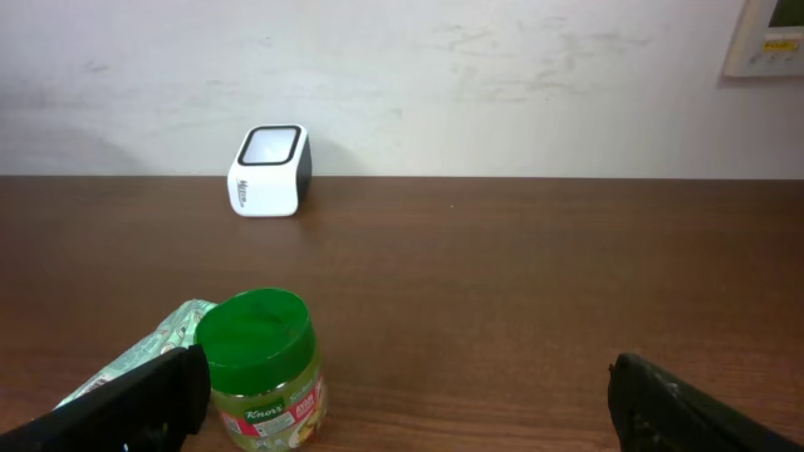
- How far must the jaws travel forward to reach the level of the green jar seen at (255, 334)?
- 11.1 cm.
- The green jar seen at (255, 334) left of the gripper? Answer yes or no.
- Yes.
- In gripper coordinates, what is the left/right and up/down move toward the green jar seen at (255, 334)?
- Left: 8.1 cm; down: 8.1 cm.
